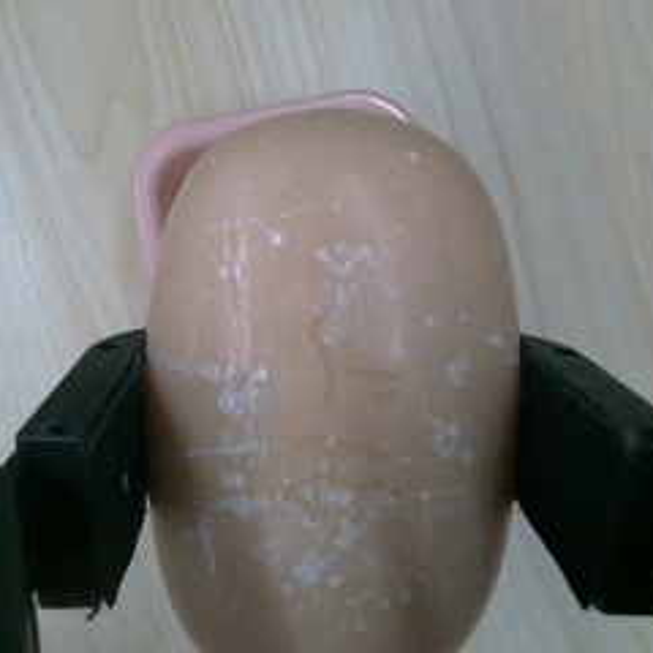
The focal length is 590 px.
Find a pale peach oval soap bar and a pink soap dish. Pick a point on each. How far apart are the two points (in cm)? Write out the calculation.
Pale peach oval soap bar: pixel (330, 393), depth ≈ 6.9 cm
Pink soap dish: pixel (175, 148), depth ≈ 16.2 cm
Gap across the image ≈ 6.5 cm
Depth gap = 16.2 - 6.9 = 9.3 cm
Straight-line distance = sqrt(gap across the image^2 + depth gap^2) = sqrt(6.5^2 + 9.3^2) = 11.3 cm
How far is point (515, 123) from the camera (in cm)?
20.5
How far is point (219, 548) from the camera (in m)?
0.072
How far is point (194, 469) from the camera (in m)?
0.073
